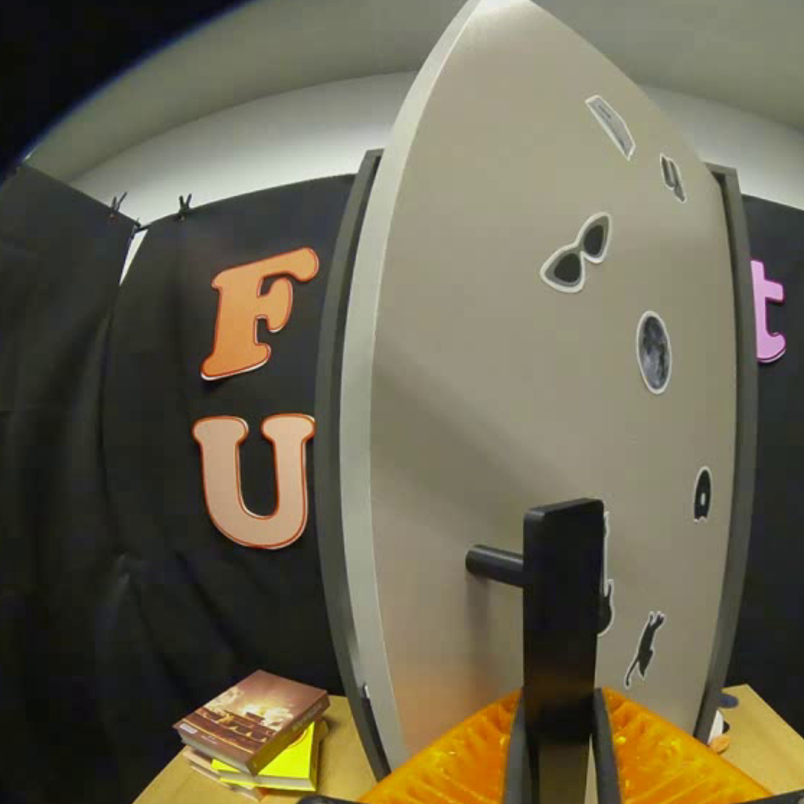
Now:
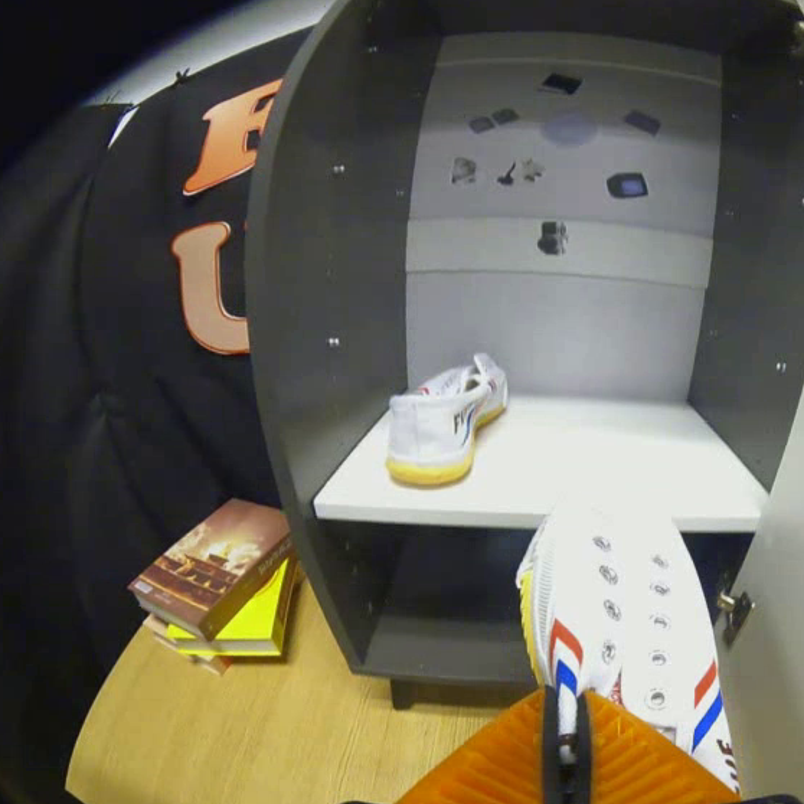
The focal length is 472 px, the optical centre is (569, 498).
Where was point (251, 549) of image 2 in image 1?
[283, 712]
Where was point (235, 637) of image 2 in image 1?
[276, 774]
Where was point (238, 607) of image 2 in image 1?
[277, 753]
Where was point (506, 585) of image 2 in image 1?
hidden
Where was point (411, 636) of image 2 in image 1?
hidden
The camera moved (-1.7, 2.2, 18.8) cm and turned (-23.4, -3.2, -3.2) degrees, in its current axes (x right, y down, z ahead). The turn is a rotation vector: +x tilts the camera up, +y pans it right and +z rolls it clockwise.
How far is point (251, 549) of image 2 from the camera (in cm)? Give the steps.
In image 1: (283, 712)
Lens distortion: too large to triangulate
Estimated depth ≈ 51.4 cm
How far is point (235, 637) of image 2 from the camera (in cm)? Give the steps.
In image 1: (276, 774)
Lens distortion: too large to triangulate
Estimated depth ≈ 42.4 cm
